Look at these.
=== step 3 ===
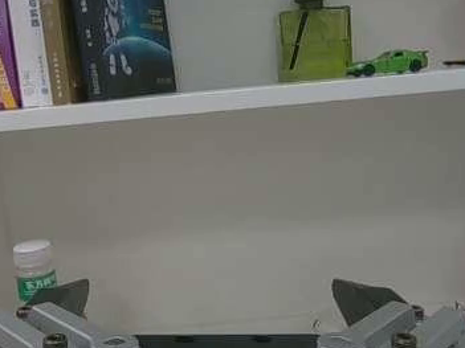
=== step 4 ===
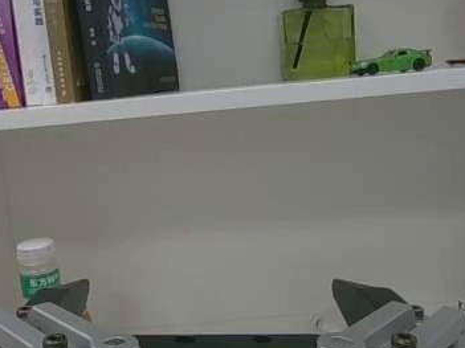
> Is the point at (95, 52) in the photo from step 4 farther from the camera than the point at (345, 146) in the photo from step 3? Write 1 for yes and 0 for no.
0
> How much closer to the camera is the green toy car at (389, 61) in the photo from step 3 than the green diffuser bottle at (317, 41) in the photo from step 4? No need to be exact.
15 centimetres
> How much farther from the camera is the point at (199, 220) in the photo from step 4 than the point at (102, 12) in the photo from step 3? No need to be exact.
22 centimetres
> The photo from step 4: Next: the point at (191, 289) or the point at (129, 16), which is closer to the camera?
The point at (129, 16)
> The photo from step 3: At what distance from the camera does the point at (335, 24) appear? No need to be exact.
Approx. 67 centimetres
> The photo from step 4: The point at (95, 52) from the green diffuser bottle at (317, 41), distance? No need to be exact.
Approx. 30 centimetres
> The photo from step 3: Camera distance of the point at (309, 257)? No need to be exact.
Approx. 76 centimetres
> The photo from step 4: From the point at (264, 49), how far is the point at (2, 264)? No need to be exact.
Approx. 45 centimetres
